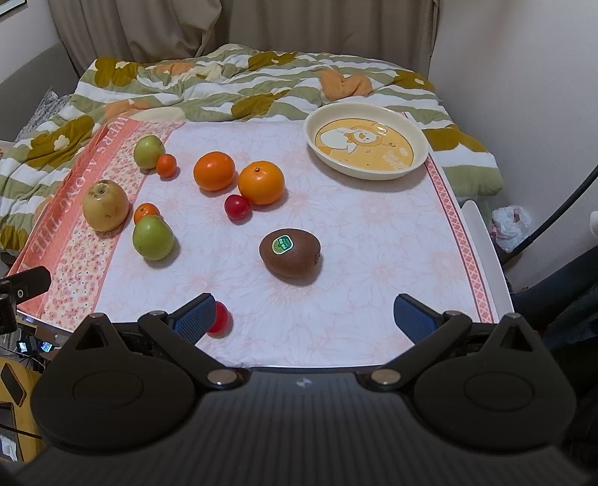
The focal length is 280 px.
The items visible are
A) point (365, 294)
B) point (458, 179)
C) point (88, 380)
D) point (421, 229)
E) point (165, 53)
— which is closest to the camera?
point (88, 380)

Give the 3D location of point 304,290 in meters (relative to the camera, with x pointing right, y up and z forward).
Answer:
(0.002, -0.064, 0.288)

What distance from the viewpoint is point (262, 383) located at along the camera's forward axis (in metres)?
0.054

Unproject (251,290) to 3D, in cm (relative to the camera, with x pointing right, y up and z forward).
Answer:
(-5.4, -6.4, 28.7)

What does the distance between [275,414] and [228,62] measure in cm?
133.2

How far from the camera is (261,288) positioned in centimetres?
28.9

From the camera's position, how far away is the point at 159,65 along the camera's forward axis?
0.991 metres

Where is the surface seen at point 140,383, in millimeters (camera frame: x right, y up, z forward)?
(-36, -34, 48)

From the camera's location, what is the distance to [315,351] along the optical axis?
24.8 centimetres

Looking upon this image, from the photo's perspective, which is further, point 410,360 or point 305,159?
point 305,159

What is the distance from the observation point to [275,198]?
0.343m

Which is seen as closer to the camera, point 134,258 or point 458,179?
point 134,258

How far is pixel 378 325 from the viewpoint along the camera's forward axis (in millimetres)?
264

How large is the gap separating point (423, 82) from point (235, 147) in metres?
1.025

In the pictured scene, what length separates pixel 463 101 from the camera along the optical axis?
3.155 feet

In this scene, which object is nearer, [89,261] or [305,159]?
[89,261]

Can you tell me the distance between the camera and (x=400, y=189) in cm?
38.1

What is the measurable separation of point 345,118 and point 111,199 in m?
0.403

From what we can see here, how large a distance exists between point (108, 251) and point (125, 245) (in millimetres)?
29

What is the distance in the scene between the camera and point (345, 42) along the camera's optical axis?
1271 millimetres

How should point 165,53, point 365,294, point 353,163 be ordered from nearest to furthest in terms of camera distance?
point 365,294
point 353,163
point 165,53

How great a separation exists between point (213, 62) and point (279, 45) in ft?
1.428

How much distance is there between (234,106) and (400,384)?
0.928 meters
